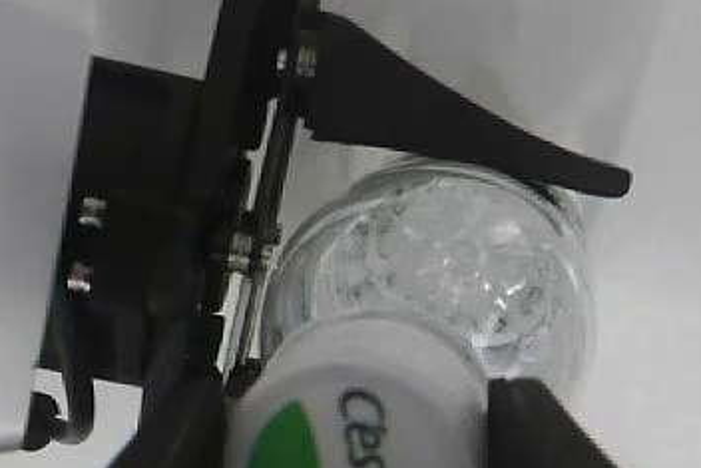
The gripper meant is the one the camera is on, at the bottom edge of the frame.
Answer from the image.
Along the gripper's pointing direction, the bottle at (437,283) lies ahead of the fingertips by 6 cm.
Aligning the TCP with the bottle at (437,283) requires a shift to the right.
